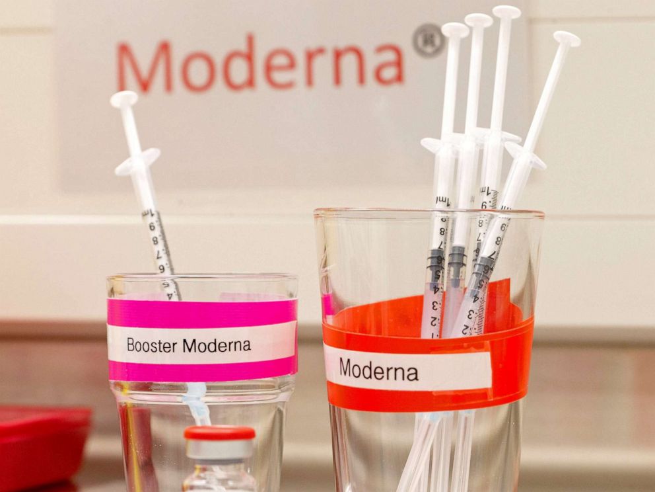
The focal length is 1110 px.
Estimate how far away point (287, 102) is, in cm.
57.3
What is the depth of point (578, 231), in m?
0.558
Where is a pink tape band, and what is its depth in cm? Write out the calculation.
Position in the image: (199, 313)
Edges: (107, 313), (296, 312)
Apparent span = √((296 − 107)² + (313 − 312)²) = 189 px
Real span ≈ 7.0 cm
Depth = focal length × real span / apparent span = 1110 × 7.0 / 189 = 41.1 cm
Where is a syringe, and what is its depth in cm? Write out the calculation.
Position in the image: (494, 132)
Edges: (479, 328), (508, 5)
Apparent span = √((508 − 479)² + (328 − 5)²) = 324 px
Real span ≈ 11.9 cm
Depth = focal length × real span / apparent span = 1110 × 11.9 / 324 = 40.8 cm
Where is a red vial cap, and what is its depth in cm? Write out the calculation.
Position in the image: (218, 432)
Edges: (184, 432), (254, 433)
Apparent span = √((254 − 184)² + (433 − 432)²) = 70 px
Real span ≈ 2.3 cm
Depth = focal length × real span / apparent span = 1110 × 2.3 / 70 = 36.5 cm
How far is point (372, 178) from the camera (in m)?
0.566
